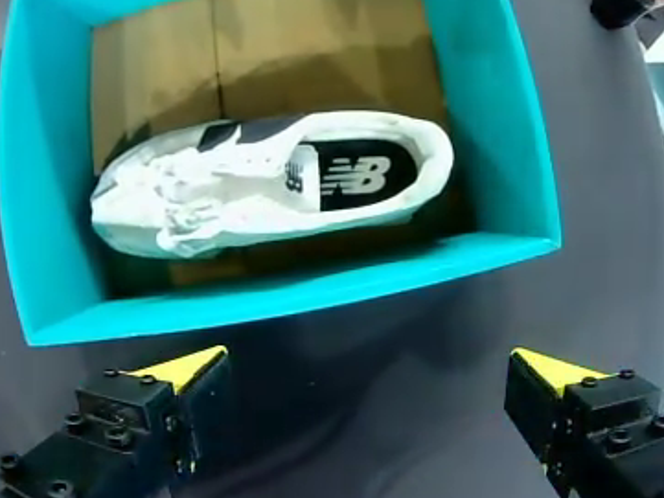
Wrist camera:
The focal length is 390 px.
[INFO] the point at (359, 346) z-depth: 35.9 cm.
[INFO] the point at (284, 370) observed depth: 35.9 cm.
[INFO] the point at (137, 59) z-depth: 31.9 cm.
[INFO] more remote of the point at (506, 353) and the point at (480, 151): The point at (506, 353).
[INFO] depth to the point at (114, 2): 28.1 cm.
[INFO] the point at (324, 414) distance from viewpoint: 36.5 cm.
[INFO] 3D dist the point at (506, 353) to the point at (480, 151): 21.4 cm.
